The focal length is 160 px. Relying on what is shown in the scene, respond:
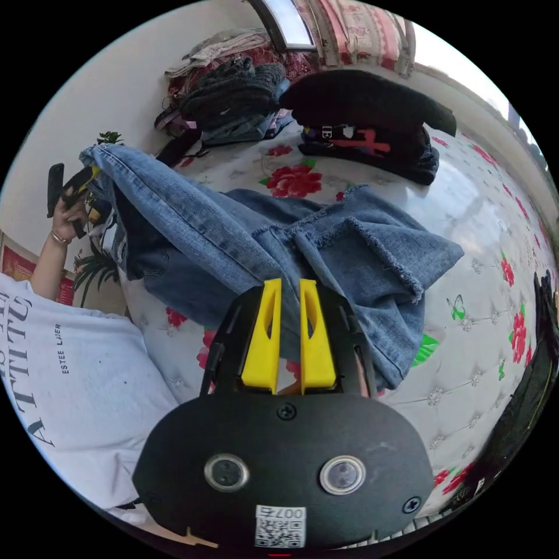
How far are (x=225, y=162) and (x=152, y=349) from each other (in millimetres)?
839

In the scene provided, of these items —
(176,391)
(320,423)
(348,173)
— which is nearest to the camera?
(320,423)

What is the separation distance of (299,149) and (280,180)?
0.18 meters

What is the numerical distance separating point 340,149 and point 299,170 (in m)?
0.17

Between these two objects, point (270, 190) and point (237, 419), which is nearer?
point (237, 419)

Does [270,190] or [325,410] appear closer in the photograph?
[325,410]

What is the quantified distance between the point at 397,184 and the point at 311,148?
33.4 cm

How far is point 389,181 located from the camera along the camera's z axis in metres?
0.40

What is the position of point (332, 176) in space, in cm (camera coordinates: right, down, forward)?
(18.5, -36.0, 45.0)

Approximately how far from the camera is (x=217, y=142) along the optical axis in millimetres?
699

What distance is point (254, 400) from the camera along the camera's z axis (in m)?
0.05

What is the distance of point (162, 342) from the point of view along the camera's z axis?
0.41 m

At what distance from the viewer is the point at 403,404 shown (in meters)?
0.23

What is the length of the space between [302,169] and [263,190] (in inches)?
6.40

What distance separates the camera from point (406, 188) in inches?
14.63

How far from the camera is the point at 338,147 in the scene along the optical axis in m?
0.43

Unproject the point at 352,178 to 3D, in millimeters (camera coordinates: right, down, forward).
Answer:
(246, -346, 429)

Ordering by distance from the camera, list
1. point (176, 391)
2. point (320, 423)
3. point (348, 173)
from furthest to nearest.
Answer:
1. point (348, 173)
2. point (176, 391)
3. point (320, 423)

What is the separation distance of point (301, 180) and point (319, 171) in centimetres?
7.7

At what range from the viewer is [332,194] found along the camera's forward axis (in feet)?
1.40

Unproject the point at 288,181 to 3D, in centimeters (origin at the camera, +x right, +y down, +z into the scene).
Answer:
(4.1, -34.7, 48.4)

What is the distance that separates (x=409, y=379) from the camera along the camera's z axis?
24.2 cm

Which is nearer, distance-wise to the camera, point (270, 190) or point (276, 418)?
point (276, 418)
